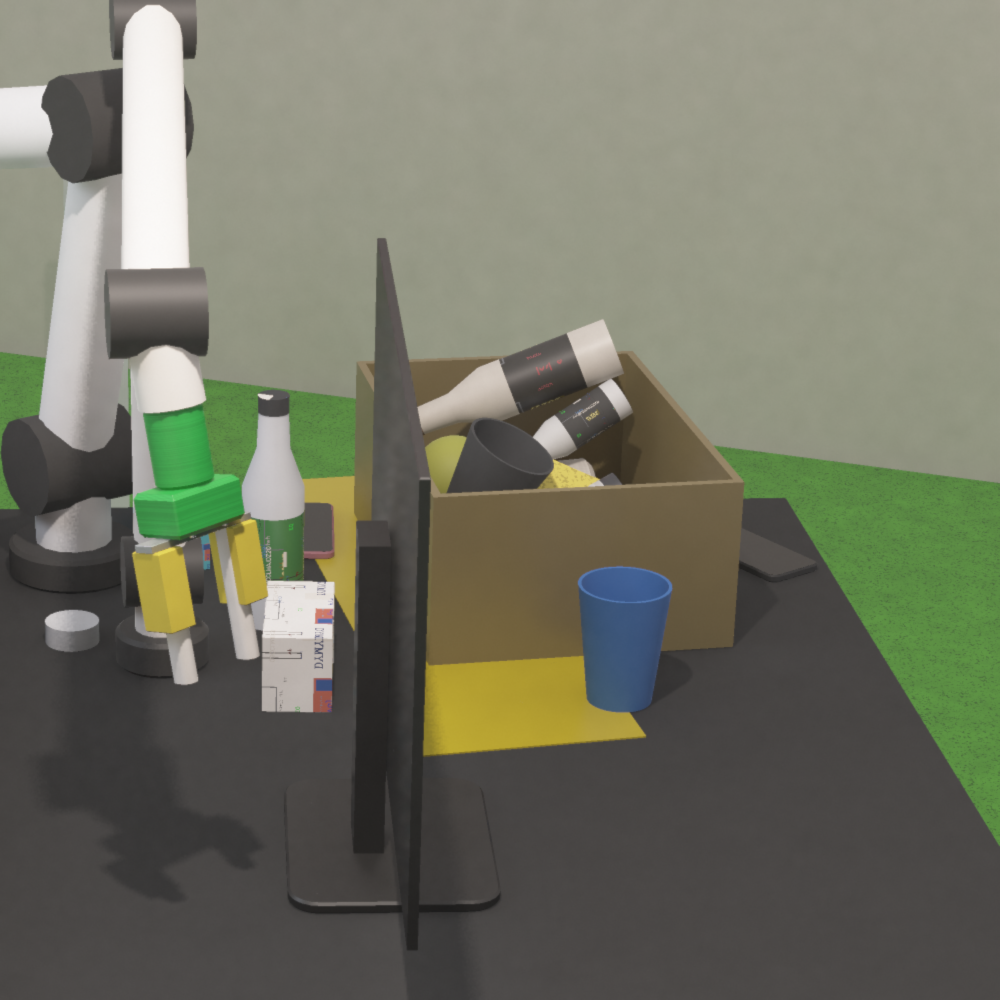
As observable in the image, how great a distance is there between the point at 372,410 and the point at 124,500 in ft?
7.958

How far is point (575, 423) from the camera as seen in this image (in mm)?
2950

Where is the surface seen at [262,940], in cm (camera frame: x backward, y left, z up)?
(-223.9, 18.4, -34.1)

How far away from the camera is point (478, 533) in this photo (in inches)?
105.87

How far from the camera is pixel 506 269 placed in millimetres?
6014

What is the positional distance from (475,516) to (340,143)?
344.1cm

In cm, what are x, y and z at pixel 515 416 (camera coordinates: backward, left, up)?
(-308.2, -1.7, 8.9)

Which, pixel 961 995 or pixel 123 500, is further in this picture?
pixel 123 500

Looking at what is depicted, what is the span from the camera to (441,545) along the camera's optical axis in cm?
268.5

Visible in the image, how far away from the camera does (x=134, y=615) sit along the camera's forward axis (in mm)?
2729

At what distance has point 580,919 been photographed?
228.7cm

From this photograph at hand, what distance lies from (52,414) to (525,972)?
87.7cm

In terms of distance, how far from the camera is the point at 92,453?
283.2 cm

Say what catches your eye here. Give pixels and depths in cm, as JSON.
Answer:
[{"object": "cap", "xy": [72, 630], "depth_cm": 272.5}, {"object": "bottle", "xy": [275, 496], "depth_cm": 274.4}]

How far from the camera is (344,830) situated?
2.392m

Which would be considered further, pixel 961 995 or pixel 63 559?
pixel 63 559

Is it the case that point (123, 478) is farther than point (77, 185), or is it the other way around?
point (123, 478)

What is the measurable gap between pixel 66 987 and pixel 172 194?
2.011 feet
